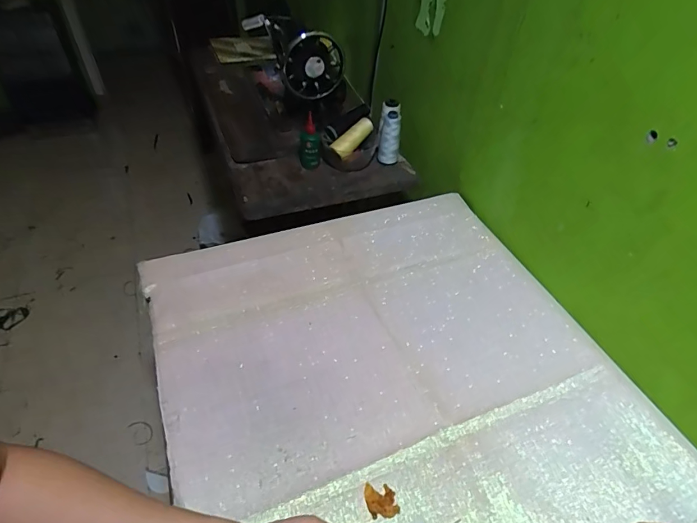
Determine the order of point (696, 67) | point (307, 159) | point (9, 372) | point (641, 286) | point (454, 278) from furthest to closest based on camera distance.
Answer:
point (9, 372) → point (307, 159) → point (454, 278) → point (641, 286) → point (696, 67)

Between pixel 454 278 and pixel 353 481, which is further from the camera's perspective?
pixel 454 278

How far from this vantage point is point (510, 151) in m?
0.715

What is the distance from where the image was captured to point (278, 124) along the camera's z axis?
1004 millimetres

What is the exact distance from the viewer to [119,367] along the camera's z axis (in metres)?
1.335

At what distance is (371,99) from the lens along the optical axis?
1021 mm

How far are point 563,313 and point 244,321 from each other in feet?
1.639

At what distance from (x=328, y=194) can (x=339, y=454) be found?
0.519 meters

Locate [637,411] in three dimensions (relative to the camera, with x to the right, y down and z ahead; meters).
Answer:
(0.378, 0.196, 0.558)

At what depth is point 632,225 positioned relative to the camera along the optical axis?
538 mm

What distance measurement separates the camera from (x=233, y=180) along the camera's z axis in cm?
87.3

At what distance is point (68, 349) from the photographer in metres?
1.361

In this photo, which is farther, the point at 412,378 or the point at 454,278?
the point at 454,278

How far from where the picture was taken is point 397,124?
0.861m

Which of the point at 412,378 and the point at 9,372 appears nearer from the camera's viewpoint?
the point at 412,378

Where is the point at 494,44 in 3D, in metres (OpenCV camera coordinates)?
(0.239, -0.355, 0.700)

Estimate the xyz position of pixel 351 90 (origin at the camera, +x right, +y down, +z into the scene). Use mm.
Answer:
(6, -388, 966)

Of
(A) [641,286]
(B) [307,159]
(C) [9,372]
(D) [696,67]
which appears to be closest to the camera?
(D) [696,67]

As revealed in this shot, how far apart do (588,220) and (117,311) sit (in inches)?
56.82

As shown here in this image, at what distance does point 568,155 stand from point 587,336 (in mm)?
269

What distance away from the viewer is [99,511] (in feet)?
1.031

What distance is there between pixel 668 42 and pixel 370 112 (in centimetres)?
64.1

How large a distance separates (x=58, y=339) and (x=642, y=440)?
1.566 m
